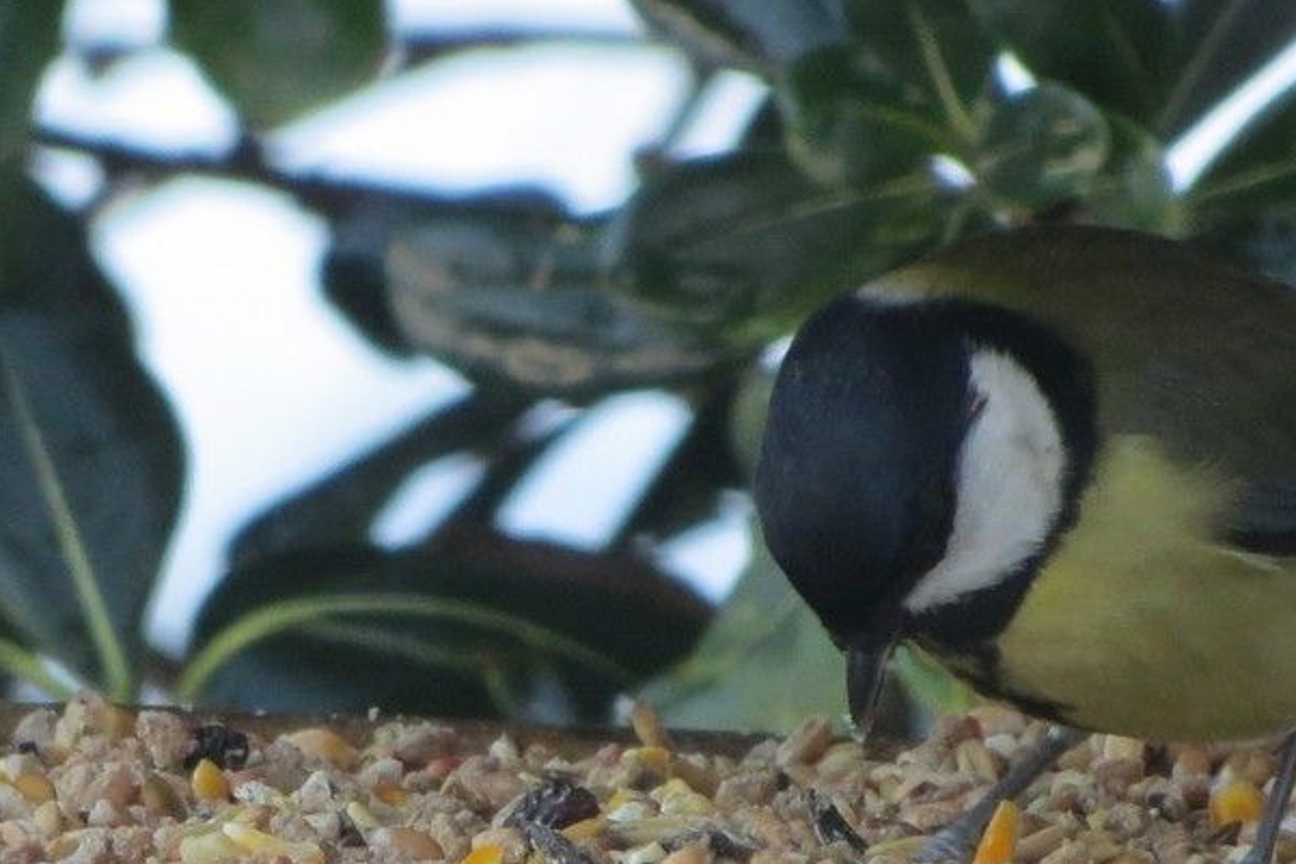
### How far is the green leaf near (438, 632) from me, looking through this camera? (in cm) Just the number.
81.7

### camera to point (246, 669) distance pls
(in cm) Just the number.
82.0

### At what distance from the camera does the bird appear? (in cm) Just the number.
73.7

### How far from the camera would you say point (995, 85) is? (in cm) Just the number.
79.6

